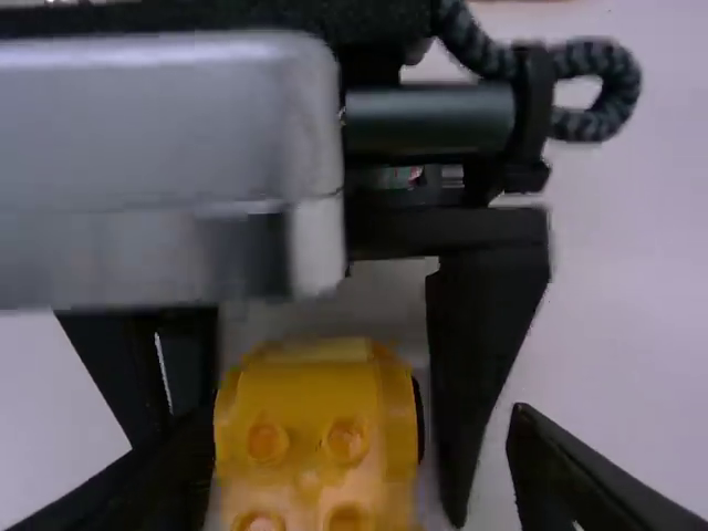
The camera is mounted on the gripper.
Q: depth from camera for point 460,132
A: The depth at point 460,132 is 81 mm.
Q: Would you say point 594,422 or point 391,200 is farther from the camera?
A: Of point 594,422 and point 391,200, the camera is farther from point 594,422.
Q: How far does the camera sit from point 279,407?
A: From the viewpoint of this photo, point 279,407 is 93 mm away.
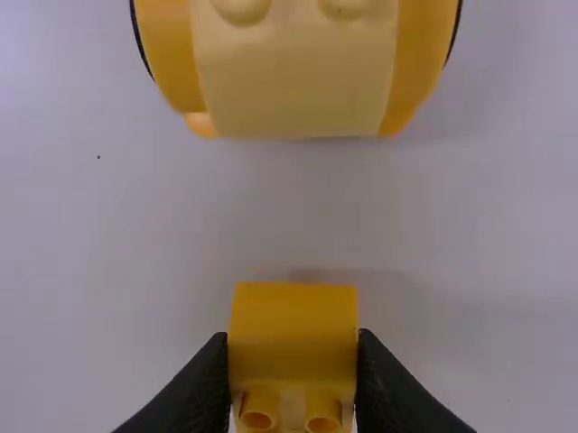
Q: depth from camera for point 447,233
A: The depth at point 447,233 is 103 mm.
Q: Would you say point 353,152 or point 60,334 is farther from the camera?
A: Of point 353,152 and point 60,334, the camera is farther from point 60,334.
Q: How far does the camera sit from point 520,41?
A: From the viewpoint of this photo, point 520,41 is 86 mm away.
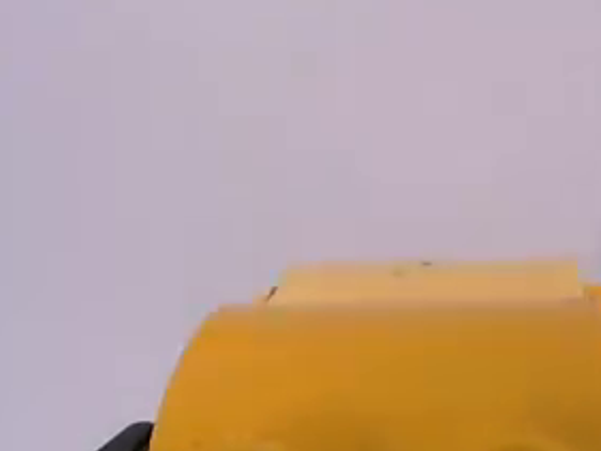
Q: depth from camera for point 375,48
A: The depth at point 375,48 is 224 mm.
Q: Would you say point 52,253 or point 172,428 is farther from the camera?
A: Of point 52,253 and point 172,428, the camera is farther from point 52,253.
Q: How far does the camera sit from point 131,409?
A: From the viewpoint of this photo, point 131,409 is 189 mm away.
